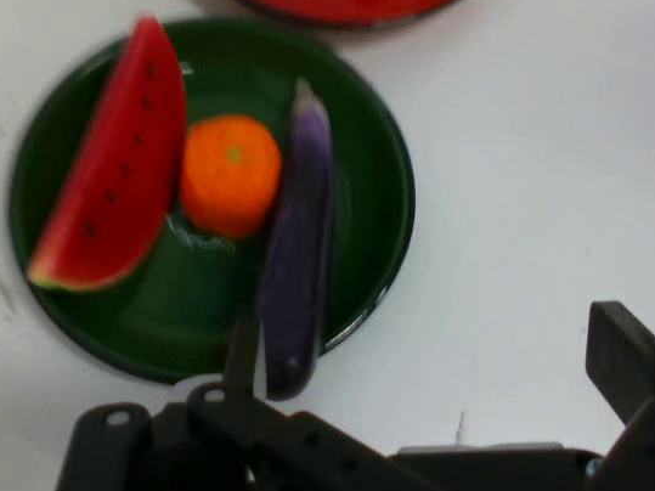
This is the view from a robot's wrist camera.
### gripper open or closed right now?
The gripper is open, with its fingers spread wide apart.

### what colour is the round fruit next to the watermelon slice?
The round fruit is orange.

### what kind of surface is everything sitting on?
It's a plain white surface with a few marks on it.

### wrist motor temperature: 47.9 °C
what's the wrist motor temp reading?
47.9 °C

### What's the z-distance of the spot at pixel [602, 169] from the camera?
46.8 cm

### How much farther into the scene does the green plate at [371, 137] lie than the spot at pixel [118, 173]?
5.9 cm

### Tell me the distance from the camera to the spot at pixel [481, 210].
45.1 cm

